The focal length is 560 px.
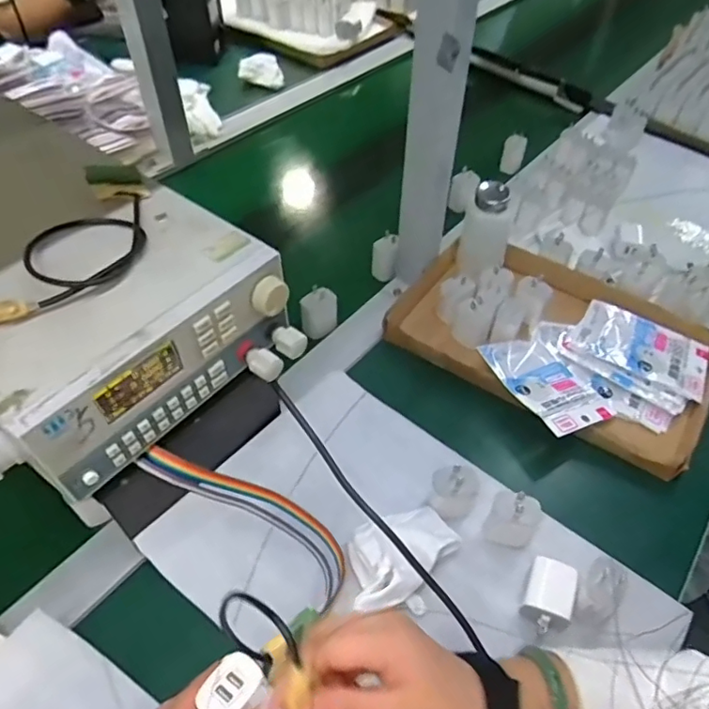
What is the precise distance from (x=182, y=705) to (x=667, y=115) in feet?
3.695

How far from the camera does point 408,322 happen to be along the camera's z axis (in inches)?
28.17

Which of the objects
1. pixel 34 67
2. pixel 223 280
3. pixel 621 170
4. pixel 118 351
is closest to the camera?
pixel 118 351

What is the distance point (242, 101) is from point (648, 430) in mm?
882

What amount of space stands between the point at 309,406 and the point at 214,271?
0.205 metres

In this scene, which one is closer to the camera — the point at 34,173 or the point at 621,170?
the point at 34,173

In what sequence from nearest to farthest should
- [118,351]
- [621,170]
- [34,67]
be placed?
[118,351], [621,170], [34,67]

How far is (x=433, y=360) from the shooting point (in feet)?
2.055

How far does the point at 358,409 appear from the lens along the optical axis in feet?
1.906

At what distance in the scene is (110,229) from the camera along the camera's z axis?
1.441 ft

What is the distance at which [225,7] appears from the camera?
1193 millimetres

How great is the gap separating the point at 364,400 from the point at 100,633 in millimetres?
308

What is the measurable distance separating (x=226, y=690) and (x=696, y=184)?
1.056m

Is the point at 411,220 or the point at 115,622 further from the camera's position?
the point at 411,220

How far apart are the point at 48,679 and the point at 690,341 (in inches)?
27.87

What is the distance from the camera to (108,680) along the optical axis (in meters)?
0.410

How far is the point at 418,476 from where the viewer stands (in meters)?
0.546

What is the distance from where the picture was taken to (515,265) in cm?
72.4

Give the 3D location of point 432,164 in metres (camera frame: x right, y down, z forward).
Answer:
(0.085, -0.200, 0.607)

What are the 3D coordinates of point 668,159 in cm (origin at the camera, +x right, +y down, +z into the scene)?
(56.0, -34.5, 97.5)

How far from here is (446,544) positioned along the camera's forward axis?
0.454m

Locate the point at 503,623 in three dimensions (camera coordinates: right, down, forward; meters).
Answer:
(0.125, 0.225, 0.438)

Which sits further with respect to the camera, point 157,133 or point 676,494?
point 157,133
